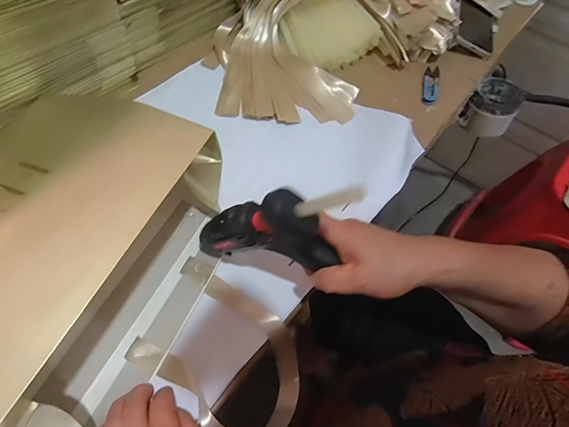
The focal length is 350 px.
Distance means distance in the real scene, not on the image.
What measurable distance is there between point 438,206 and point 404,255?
49.29 inches

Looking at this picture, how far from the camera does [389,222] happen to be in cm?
145.7

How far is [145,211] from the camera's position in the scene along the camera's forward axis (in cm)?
58.5

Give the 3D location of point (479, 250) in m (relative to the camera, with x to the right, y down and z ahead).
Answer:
(0.177, 0.034, 0.344)

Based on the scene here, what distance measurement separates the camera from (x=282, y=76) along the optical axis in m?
0.598

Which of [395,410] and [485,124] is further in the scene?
[485,124]

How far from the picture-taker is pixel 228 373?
362 millimetres

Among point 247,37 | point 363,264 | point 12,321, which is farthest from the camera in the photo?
point 247,37

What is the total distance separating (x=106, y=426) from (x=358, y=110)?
0.536 m

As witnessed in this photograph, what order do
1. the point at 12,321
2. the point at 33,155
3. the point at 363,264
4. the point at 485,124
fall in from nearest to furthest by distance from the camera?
the point at 363,264, the point at 12,321, the point at 33,155, the point at 485,124

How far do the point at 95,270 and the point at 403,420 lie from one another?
1.566 ft

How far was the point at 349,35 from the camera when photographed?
2.077 feet

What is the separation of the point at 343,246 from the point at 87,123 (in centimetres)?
46.4

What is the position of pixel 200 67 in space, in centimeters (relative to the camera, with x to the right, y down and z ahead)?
(-14.6, -25.0, 59.0)

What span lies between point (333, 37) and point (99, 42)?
1.274 ft

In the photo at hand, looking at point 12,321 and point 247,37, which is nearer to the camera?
point 12,321

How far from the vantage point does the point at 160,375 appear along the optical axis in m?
0.349

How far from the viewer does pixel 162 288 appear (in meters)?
0.398

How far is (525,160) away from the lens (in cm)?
130.2

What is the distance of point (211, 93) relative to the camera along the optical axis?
56.0cm

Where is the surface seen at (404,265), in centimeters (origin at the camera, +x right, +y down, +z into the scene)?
(10.2, 4.5, 31.7)

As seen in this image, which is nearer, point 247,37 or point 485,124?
point 247,37

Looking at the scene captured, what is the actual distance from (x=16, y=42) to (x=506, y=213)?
103.8cm
